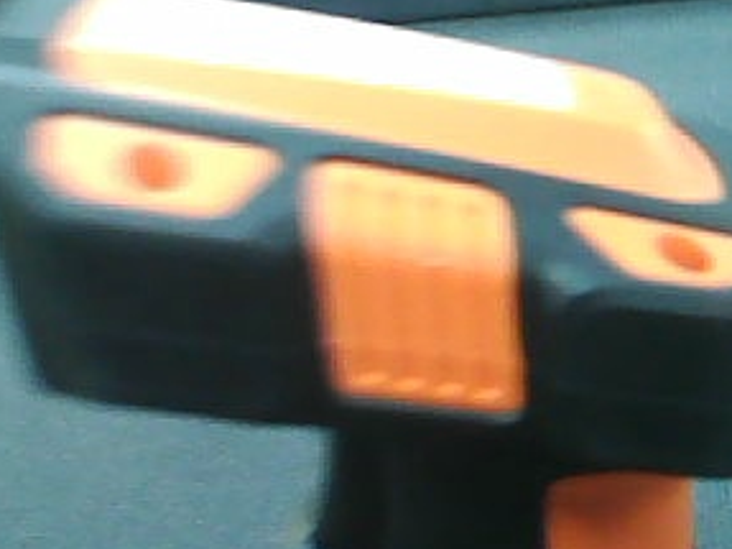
What distance separates pixel column 8, row 141 from the camera?
(A) 0.06 meters
(B) 0.09 meters
(C) 0.14 meters
(D) 0.03 meters
(C)
0.3 meters — is pixel column 621, row 231 closer than that to the camera?
(A) Yes
(B) No
(A)
How far off is pixel column 297, row 287 from pixel column 77, row 67?
(A) 0.08 meters
(B) 0.04 meters
(B)
how far apart pixel column 8, row 141 and pixel column 358, row 215
(A) 0.04 meters
(B) 0.06 meters
(A)
i need the depth for pixel column 256, row 159
(A) 0.30 meters
(B) 0.14 meters
(B)
Of pixel column 644, row 542 and pixel column 358, row 215, which one is farther from the camera?
(A) pixel column 644, row 542
(B) pixel column 358, row 215
(A)
Could you tell me how far apart pixel column 621, row 231 and pixel column 644, row 542 really are?
(A) 0.02 meters
(B) 0.05 meters
(B)
How far away does pixel column 297, row 287 sit from the point where this was shot?
(A) 0.14 meters
(B) 0.27 meters
(A)
